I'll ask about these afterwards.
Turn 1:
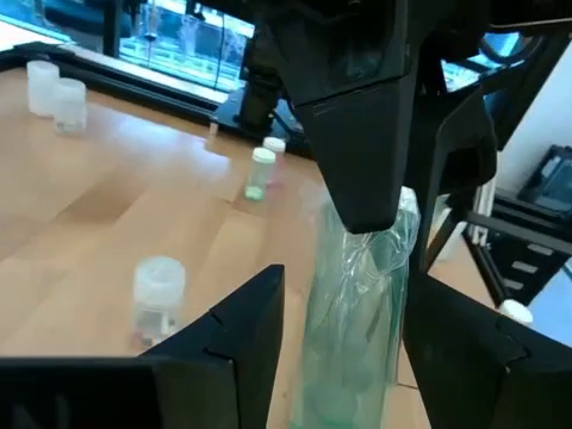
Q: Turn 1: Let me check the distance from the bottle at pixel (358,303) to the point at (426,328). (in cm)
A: 1.6 cm
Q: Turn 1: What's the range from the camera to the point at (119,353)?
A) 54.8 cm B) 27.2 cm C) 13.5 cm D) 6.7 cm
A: B) 27.2 cm
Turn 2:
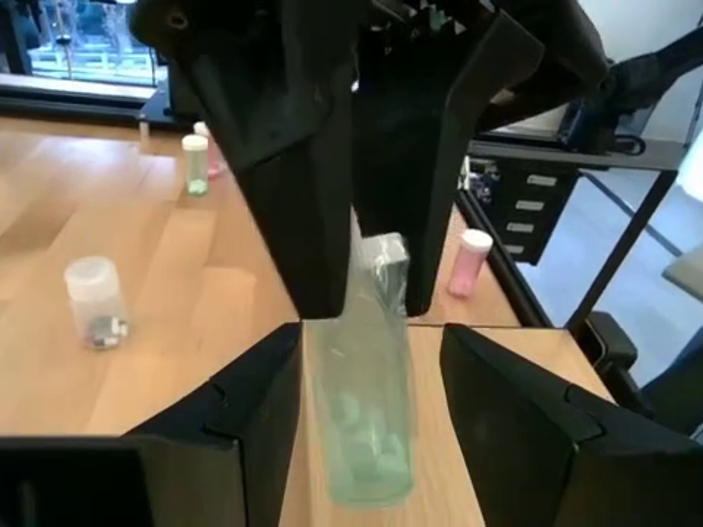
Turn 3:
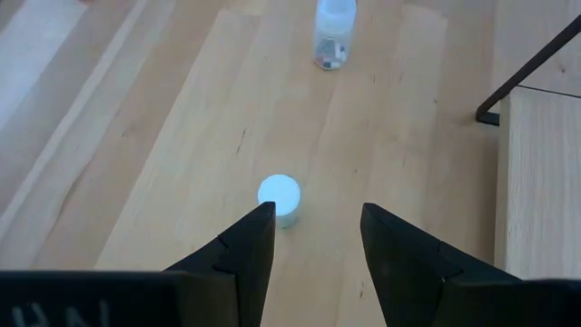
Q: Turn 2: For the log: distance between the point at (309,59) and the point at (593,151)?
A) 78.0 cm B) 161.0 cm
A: A) 78.0 cm
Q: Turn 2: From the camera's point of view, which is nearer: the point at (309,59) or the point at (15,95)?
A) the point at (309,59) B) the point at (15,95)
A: A) the point at (309,59)
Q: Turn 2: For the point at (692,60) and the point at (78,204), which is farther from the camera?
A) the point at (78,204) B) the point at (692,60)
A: B) the point at (692,60)
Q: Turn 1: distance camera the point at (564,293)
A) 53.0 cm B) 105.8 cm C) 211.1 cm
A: C) 211.1 cm
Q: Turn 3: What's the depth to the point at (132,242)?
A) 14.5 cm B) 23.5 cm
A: B) 23.5 cm
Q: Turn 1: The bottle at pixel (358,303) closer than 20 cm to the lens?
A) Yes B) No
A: A) Yes
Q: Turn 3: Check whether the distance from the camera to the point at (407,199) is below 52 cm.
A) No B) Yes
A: B) Yes
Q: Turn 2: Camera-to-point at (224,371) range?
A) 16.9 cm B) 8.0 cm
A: B) 8.0 cm
